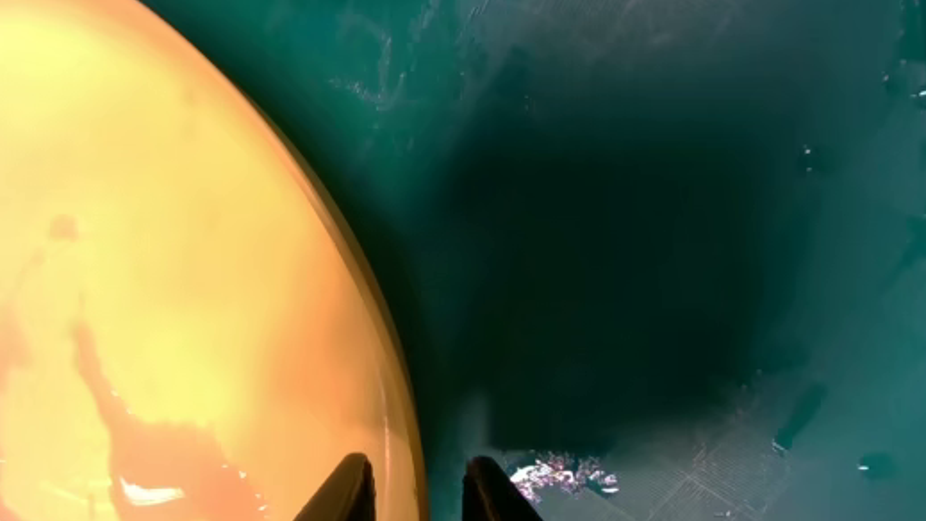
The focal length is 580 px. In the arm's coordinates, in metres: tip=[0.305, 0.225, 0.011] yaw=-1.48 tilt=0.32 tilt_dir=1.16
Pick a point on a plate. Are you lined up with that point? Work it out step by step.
Plate: at (84, 297)
Spot straight below the gripper: (435, 445)
Offset right in the picture ≈ -0.073 m
Offset up in the picture ≈ 0.023 m
Picture right, in the arm's axes = (cos(yaw), sin(yaw)) = (cos(-1.48), sin(-1.48)) = (0.091, -0.996)
Picture up, in the arm's axes = (-sin(yaw), cos(yaw)) = (0.996, 0.091)
Move = offset right * picture right + offset up * picture up = -0.073 * (0.091, -0.996) + 0.023 * (0.996, 0.091) = (0.016, 0.075) m
New position = tip + move = (0.305, 0.225) + (0.016, 0.075) = (0.321, 0.300) m
Distance to move = sqrt(0.016^2 + 0.075^2) = 0.077 m
Lined up (within 0.02 m)? 0.077 >= 0.02, so no
